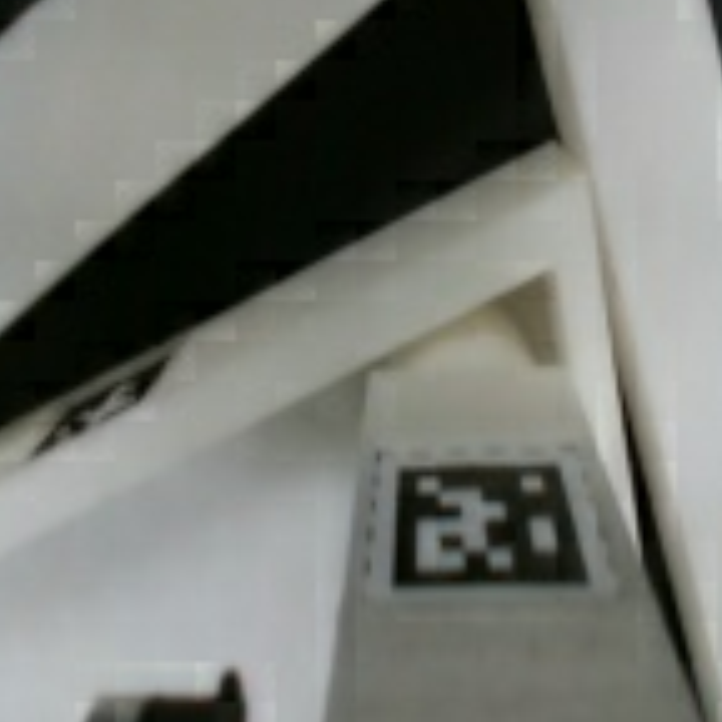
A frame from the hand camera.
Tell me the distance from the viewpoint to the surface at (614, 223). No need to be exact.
The surface at (614, 223) appears at a camera distance of 112 millimeters.
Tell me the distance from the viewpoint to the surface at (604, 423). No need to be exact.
The surface at (604, 423) appears at a camera distance of 117 millimeters.
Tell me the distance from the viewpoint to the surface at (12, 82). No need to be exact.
The surface at (12, 82) appears at a camera distance of 115 millimeters.
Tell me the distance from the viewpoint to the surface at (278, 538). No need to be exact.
The surface at (278, 538) appears at a camera distance of 150 millimeters.
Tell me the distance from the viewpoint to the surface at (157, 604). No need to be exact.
The surface at (157, 604) appears at a camera distance of 153 millimeters.
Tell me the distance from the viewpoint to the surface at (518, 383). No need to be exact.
The surface at (518, 383) appears at a camera distance of 120 millimeters.
